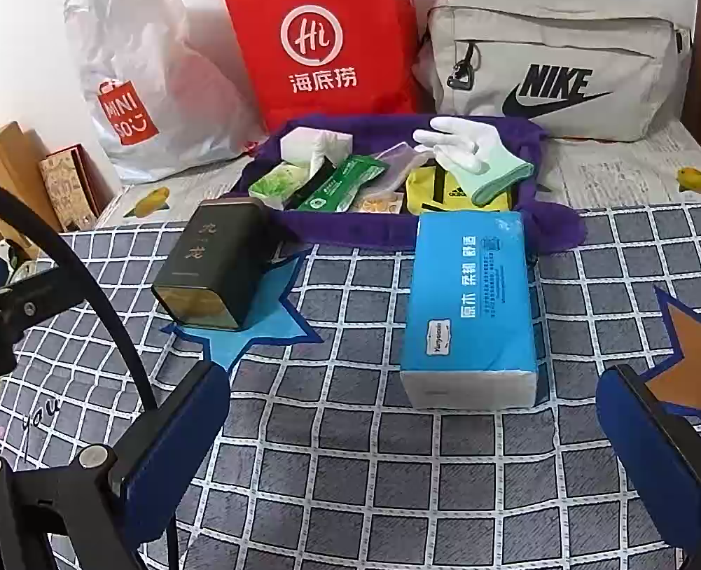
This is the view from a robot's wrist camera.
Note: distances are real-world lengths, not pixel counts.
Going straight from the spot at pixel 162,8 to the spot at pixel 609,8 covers 58.4 centimeters.
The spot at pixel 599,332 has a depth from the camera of 30.3 centimeters.
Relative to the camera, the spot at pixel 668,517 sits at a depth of 5.9 centimeters.
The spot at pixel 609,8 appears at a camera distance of 38.9 centimeters.
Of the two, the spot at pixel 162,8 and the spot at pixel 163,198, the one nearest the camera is the spot at pixel 162,8.
